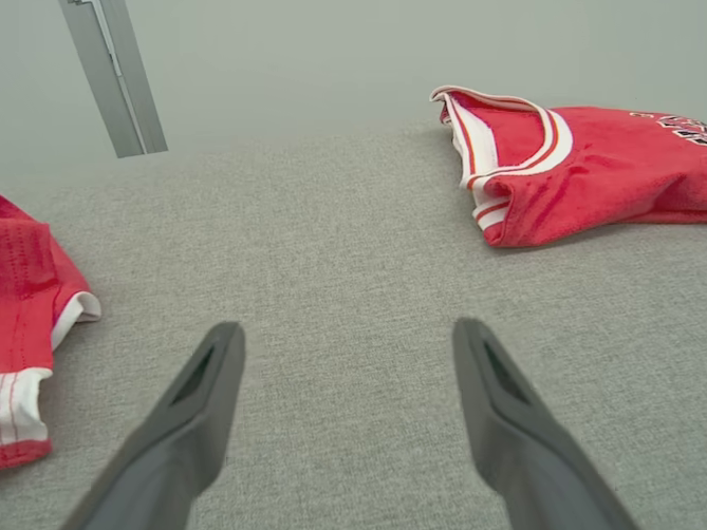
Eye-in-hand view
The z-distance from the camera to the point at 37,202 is 15.0 in.
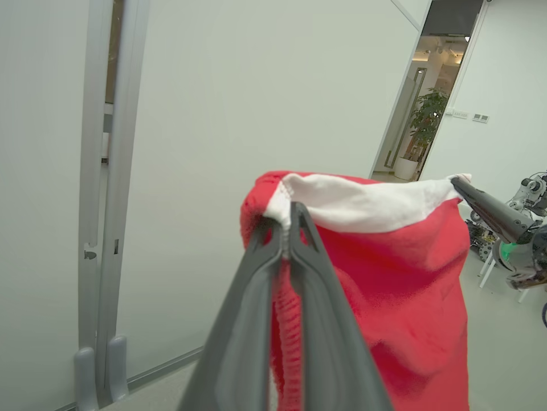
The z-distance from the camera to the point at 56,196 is 18.3 in.
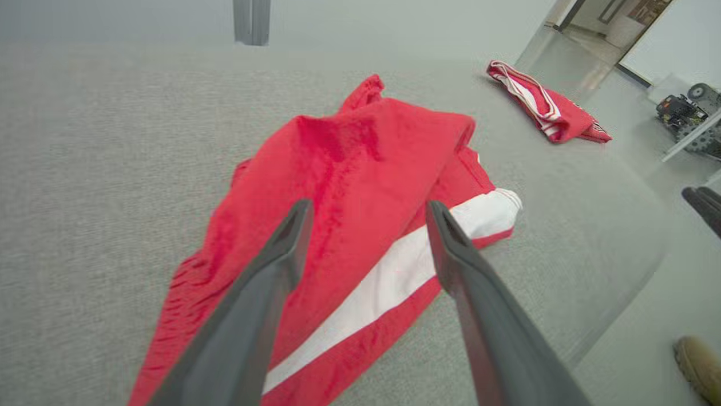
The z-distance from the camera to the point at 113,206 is 6.9 in.
